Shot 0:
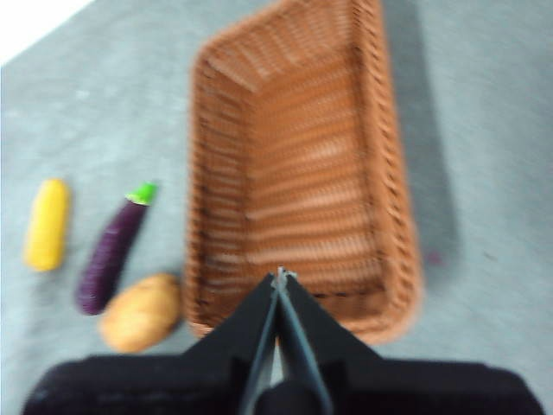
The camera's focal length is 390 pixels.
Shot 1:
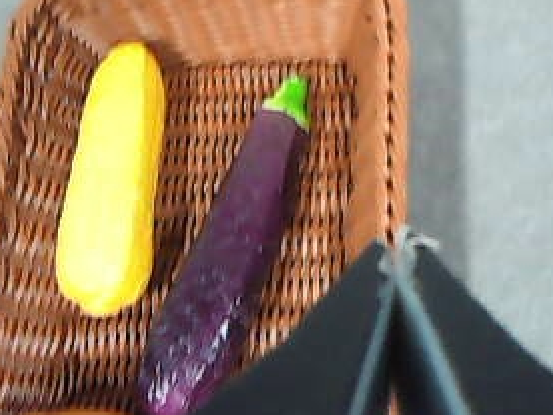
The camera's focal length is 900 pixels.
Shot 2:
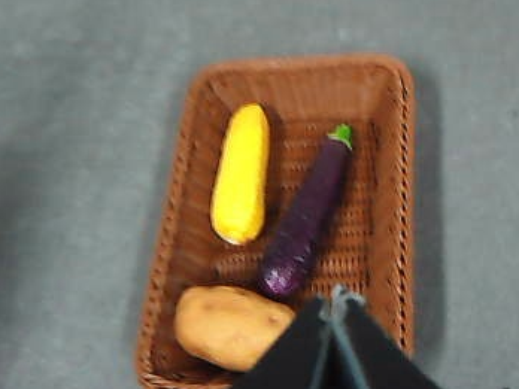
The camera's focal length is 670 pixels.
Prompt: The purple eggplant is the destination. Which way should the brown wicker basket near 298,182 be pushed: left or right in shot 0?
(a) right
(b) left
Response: b

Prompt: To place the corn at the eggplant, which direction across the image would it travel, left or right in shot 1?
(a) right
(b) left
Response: a

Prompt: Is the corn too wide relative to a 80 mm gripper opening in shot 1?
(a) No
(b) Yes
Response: a

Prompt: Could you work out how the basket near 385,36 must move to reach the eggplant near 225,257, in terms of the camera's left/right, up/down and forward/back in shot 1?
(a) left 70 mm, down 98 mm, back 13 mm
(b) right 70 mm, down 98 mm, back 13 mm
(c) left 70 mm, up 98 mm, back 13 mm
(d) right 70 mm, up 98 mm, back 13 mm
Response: a

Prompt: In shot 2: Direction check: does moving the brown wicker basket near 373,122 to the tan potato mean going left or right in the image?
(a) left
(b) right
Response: a

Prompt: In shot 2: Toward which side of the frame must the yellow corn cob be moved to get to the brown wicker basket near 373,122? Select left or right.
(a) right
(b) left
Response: a

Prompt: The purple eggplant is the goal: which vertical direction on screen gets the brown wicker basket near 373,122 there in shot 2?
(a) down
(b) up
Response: a

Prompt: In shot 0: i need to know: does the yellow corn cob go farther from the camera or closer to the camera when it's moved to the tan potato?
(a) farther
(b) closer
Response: b

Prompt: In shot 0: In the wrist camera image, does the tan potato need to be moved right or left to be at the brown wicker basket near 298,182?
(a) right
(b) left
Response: a

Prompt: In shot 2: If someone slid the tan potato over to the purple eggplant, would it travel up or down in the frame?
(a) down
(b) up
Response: b

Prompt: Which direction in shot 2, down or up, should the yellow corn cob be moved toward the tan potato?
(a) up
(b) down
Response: b

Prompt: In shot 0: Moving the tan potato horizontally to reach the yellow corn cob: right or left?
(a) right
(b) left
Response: b

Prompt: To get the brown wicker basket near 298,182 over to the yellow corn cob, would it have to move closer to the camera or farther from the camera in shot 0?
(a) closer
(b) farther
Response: b

